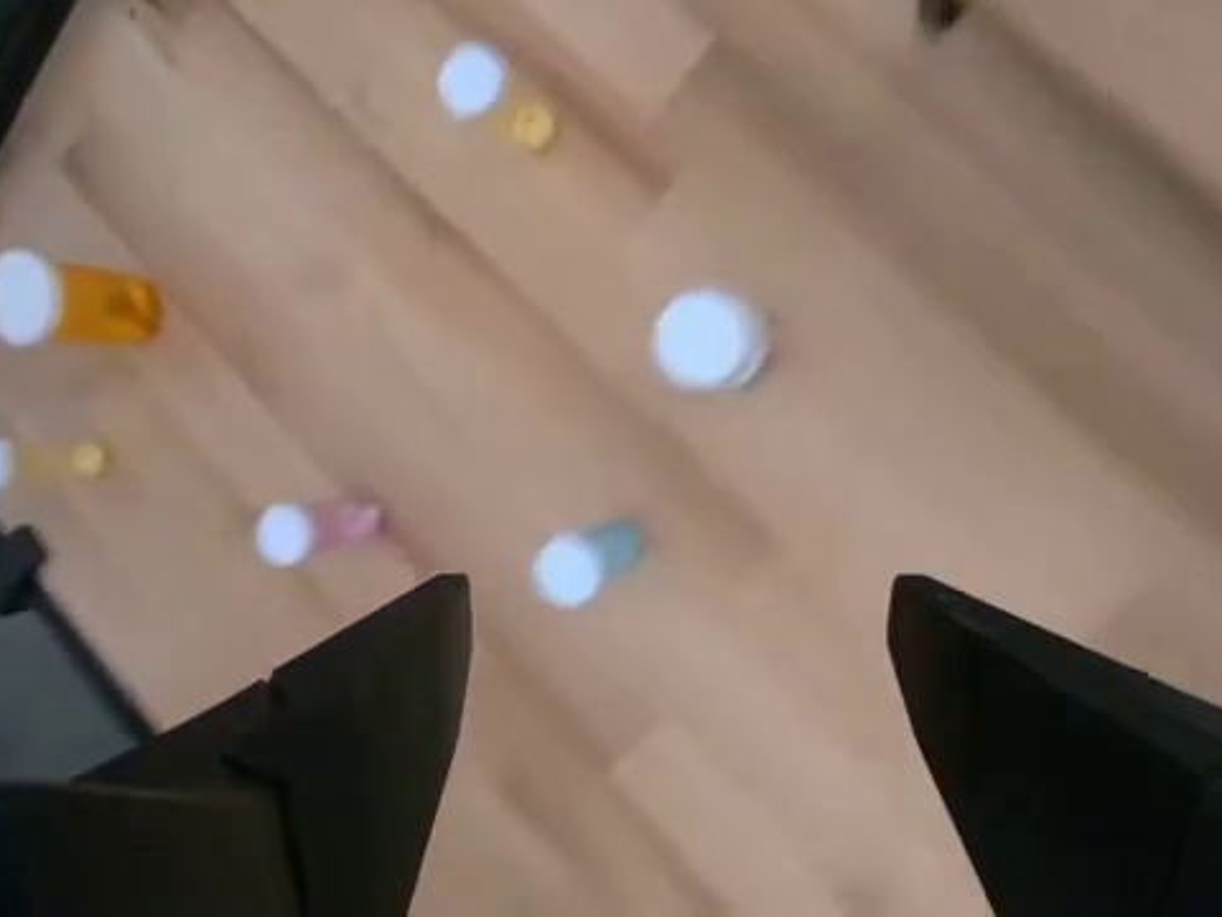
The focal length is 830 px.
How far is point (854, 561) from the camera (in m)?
0.34
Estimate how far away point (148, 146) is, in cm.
44.0
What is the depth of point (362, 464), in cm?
41.2
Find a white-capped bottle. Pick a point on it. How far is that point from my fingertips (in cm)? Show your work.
Where the fingertips would meet: at (688, 607), depth ≈ 10.9 cm
White-capped bottle: at (711, 337), depth ≈ 28.1 cm
Ahead = object depth - fingertip depth = 28.1 - 10.9 = 17.2 cm
Right of the fingertips ≈ 2.4 cm
Down from the fingertips ≈ -6.2 cm
Total distance = sqrt(ahead^2 + right^2 + down^2) = sqrt(17.2^2 + 2.4^2 + (-6.2)^2) = 18.4 cm
